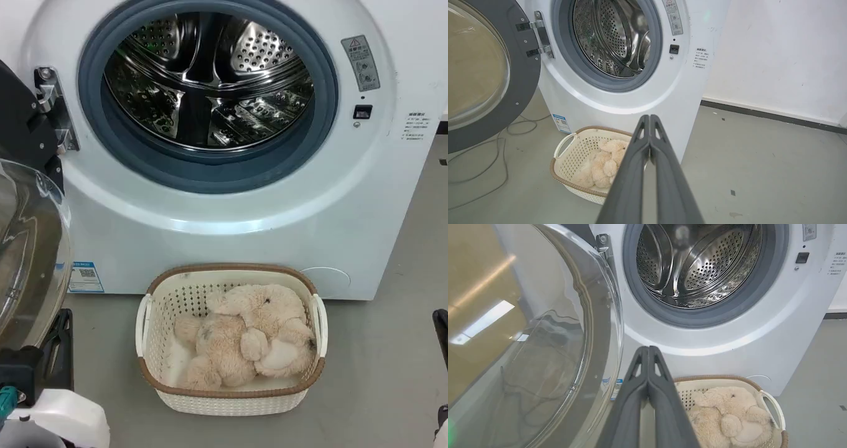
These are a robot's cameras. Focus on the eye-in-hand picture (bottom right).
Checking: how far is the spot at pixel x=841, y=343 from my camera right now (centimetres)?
85
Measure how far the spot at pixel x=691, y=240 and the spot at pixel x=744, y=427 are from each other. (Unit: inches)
26
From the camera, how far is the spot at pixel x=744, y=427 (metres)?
0.46
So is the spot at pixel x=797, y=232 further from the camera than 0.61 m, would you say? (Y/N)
N
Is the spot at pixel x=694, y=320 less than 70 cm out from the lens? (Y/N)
Y
